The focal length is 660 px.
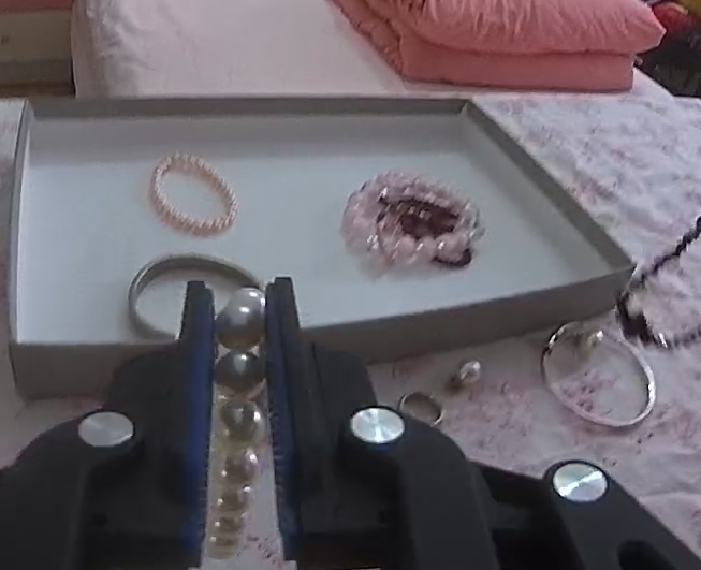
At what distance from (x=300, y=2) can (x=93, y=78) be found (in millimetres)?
563

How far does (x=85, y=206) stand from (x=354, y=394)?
0.999 feet

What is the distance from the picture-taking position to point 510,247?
0.410 m

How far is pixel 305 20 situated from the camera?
1468 millimetres

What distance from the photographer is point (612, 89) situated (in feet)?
4.891

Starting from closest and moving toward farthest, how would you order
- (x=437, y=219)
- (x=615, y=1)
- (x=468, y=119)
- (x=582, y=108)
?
(x=437, y=219), (x=468, y=119), (x=582, y=108), (x=615, y=1)

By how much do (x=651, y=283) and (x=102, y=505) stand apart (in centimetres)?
41.0

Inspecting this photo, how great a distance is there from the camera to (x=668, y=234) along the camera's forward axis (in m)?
0.463

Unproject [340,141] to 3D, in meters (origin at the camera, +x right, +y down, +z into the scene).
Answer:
(-0.006, -0.101, 0.459)

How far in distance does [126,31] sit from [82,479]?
1.384 m

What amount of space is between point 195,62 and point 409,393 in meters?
1.060

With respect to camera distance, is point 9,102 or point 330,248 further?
point 9,102

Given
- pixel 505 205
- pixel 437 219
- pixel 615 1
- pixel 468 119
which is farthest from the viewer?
pixel 615 1

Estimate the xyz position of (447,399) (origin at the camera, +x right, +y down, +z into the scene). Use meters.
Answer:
(0.046, 0.055, 0.308)

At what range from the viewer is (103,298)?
1.001ft

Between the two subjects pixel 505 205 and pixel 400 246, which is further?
pixel 505 205

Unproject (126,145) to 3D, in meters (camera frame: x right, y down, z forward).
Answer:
(-0.143, -0.087, 0.396)

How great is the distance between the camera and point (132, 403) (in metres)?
0.086

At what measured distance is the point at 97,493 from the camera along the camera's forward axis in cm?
6.9

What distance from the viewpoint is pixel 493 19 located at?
1.251 meters

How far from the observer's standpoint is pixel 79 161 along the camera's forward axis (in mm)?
380

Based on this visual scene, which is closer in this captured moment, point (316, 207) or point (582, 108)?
point (316, 207)

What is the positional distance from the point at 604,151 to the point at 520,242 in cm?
19.8
